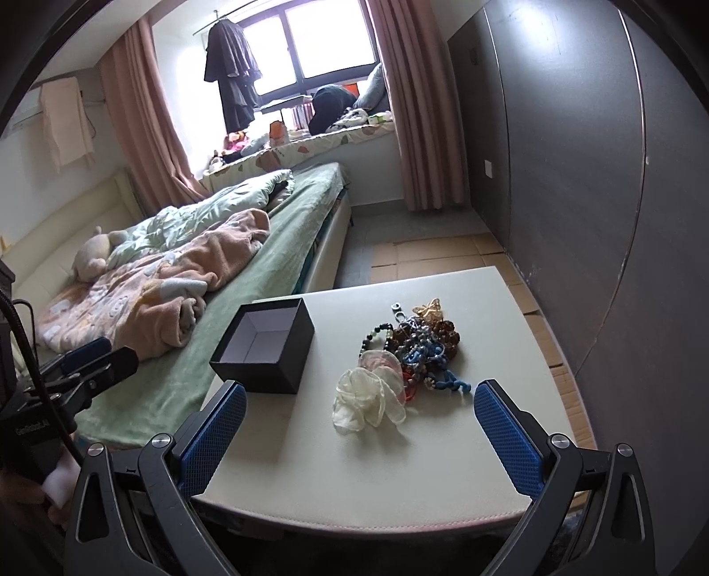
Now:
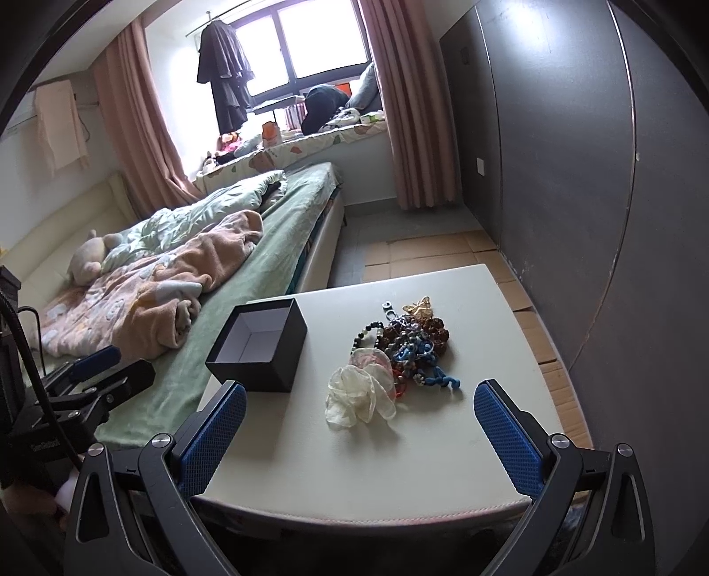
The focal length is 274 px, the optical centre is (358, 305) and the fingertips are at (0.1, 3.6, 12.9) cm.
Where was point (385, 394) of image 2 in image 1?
[395, 398]
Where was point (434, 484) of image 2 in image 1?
[444, 490]
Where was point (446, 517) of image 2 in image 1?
[455, 524]
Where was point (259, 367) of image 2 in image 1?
[266, 367]
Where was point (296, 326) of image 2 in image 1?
[303, 327]
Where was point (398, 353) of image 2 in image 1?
[408, 356]
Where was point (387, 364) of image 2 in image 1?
[397, 367]
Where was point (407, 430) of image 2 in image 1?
[417, 435]
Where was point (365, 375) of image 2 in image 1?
[375, 378]
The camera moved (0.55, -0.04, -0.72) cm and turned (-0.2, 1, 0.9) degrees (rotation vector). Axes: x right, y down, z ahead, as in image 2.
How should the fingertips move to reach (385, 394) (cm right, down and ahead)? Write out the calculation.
Same point in image 1: (395, 398)
Lens distortion: small
Corrected for the turn = (395, 398) rotated by (0.2, -1, -0.9) degrees = (392, 396)
Parallax in x = 392 - 385 = 7 px, too small to triangulate
Estimated depth ~ 26.1 cm
Right of the camera ~ 2.7 cm
Down from the camera ~ 8.9 cm
From the fingertips = (right, down, depth) - fingertips = (2.7, 8.9, 26.1) - (0.1, 3.6, 12.9) = (2.6, 5.3, 13.2) cm
Between the fingers? no
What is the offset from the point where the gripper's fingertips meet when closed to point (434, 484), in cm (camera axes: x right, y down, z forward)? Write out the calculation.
Same point in image 1: (444, 490)
Lens distortion: too large to triangulate
Estimated depth ~ 19.9 cm
Right of the camera ~ 6.8 cm
Down from the camera ~ 15.9 cm
From the fingertips = (right, down, depth) - fingertips = (6.8, 15.9, 19.9) - (0.1, 3.6, 12.9) = (6.7, 12.3, 7.0) cm
Between the fingers? no
